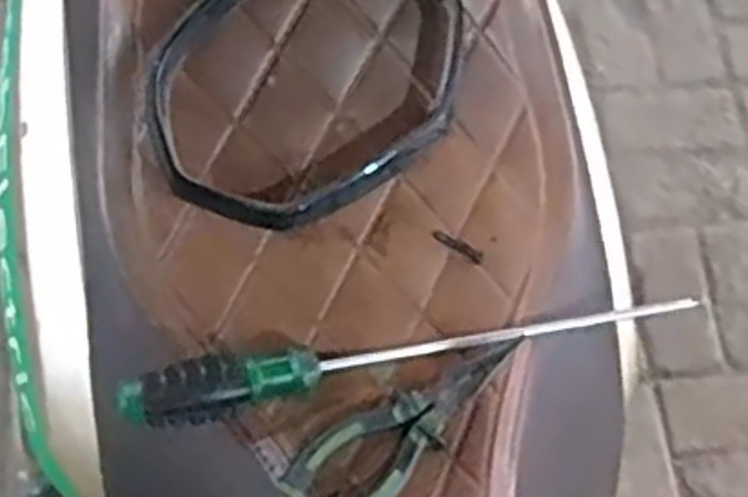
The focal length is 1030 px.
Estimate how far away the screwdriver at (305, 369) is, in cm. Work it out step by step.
Edges: (142, 424), (694, 299)
True size across the view ~ 32.2 cm
Size in pixels = sqrt((694 - 142)**2 + (424 - 299)**2) = 566 px
Depth = focal length * true size / size in pixels = 1030 * 32.2 / 566 = 58.6 cm
